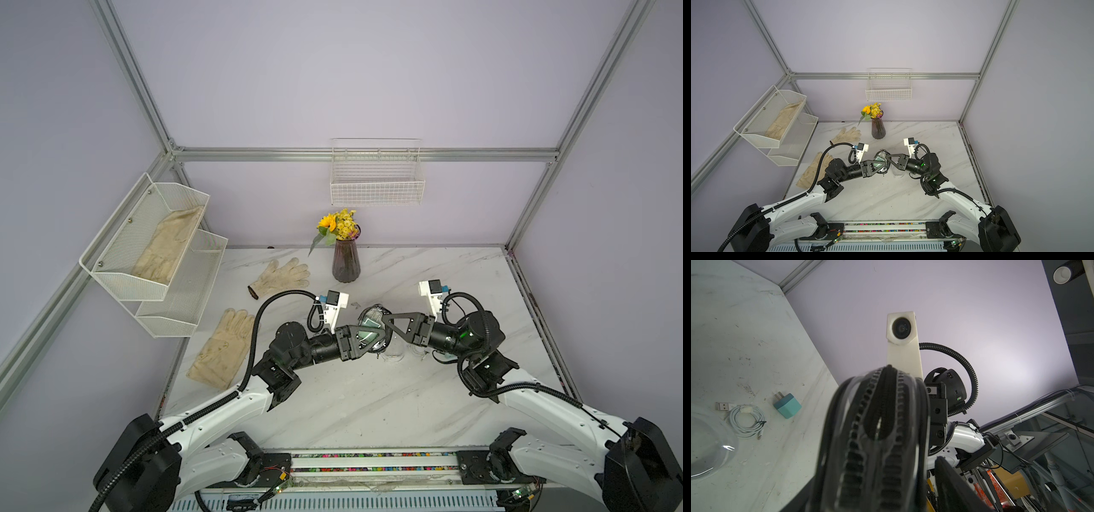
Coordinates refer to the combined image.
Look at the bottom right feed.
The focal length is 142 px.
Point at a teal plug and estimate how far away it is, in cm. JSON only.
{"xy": [788, 405], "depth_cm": 34.2}
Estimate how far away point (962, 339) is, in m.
0.64
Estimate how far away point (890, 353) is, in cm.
15.7
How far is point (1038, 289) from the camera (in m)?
0.57
